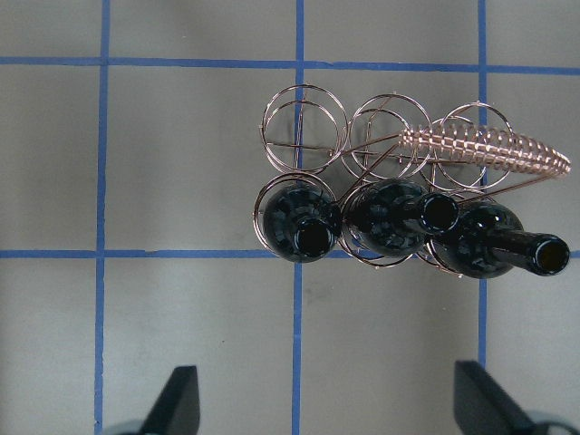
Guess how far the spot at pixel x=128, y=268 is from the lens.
approx. 51.6 cm

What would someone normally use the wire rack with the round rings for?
Holding and carrying bottles

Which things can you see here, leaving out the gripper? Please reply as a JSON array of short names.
["wire bottle carrier", "dark glass bottles", "grey surface with blue grid lines"]

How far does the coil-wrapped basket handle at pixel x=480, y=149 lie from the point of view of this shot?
approx. 20.9 cm

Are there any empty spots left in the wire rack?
Yes, the rack has empty wire rings.

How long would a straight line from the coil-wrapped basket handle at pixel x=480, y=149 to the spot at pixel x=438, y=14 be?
approx. 40.5 cm

